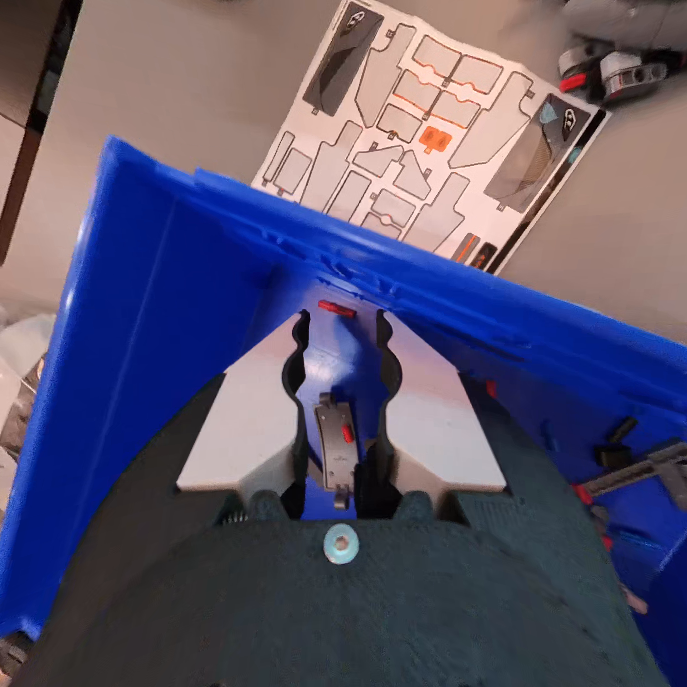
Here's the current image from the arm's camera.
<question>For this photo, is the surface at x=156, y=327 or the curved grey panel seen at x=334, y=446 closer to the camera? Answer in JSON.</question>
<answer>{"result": "surface at x=156, y=327"}</answer>
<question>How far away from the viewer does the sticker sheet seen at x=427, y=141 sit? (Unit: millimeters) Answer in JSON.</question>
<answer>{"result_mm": 162}</answer>
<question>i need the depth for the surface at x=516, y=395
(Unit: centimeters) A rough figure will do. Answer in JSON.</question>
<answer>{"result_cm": 16}</answer>
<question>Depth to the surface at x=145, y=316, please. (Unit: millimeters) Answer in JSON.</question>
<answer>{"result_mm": 124}</answer>
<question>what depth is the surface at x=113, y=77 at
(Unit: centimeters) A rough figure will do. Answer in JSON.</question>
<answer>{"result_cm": 21}</answer>
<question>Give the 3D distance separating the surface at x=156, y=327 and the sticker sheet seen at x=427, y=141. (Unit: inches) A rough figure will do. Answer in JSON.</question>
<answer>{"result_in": 7}</answer>
